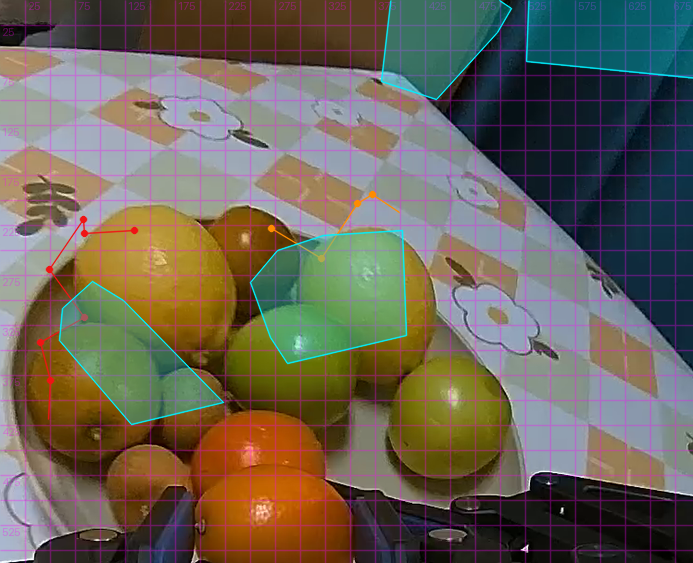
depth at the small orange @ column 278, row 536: 0.147 m
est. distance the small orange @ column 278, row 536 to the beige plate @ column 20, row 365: 0.111 m
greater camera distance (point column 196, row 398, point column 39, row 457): point column 196, row 398
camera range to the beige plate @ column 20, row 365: 0.205 m
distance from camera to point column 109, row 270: 0.223 m
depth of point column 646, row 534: 0.153 m
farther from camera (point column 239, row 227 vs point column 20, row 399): point column 239, row 227
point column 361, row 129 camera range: 0.506 m
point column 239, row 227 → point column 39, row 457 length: 0.125 m
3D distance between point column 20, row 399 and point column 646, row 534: 0.184 m
